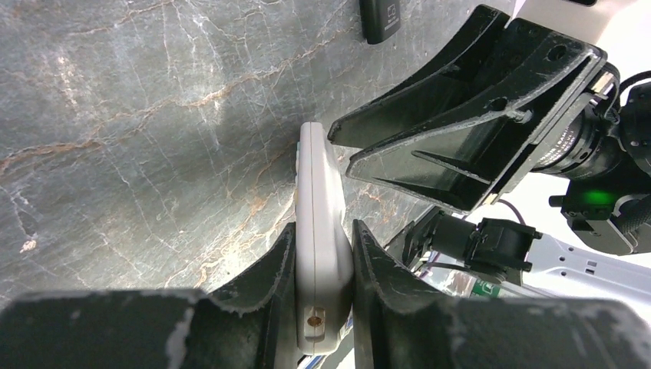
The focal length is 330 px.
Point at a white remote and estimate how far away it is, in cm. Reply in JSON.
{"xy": [324, 251], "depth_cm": 10.7}
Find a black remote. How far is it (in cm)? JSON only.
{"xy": [383, 22], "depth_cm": 23.0}
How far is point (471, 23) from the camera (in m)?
0.196
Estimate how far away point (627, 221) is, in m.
0.234
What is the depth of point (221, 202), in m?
0.179
